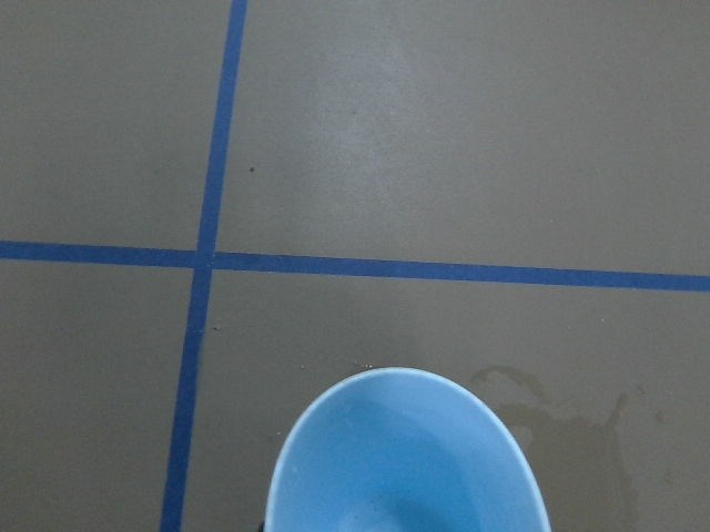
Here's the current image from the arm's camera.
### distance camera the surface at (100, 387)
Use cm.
25.9 centimetres

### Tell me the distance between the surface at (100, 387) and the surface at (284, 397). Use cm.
9.3 centimetres

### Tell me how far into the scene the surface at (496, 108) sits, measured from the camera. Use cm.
32.9 centimetres

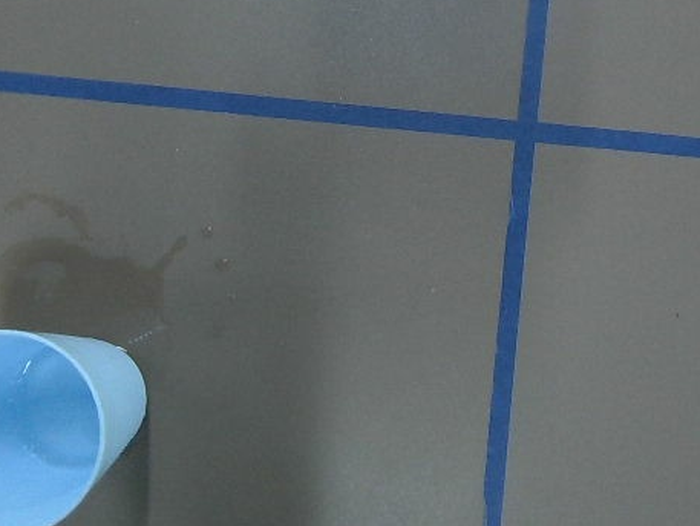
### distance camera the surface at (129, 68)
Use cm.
34.9 centimetres

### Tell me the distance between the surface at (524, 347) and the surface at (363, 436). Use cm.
9.0 centimetres

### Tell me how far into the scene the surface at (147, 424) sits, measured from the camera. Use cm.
34.8 centimetres

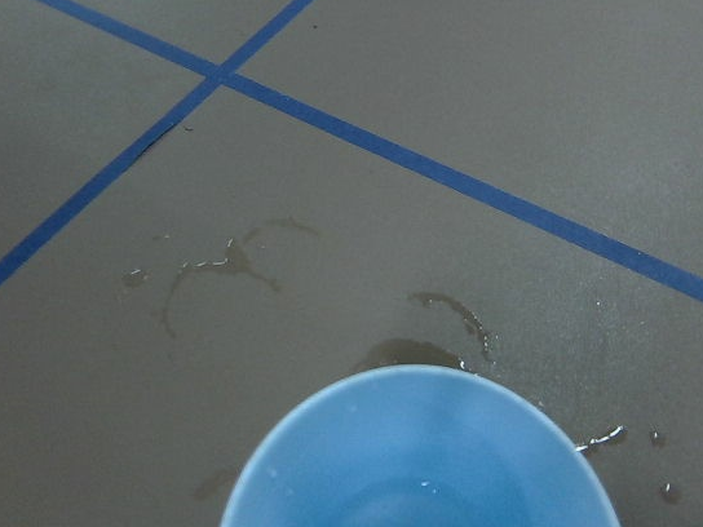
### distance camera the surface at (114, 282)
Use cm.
24.6 centimetres

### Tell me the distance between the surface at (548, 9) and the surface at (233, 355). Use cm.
24.8 centimetres

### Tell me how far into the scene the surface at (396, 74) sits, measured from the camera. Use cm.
29.9 centimetres

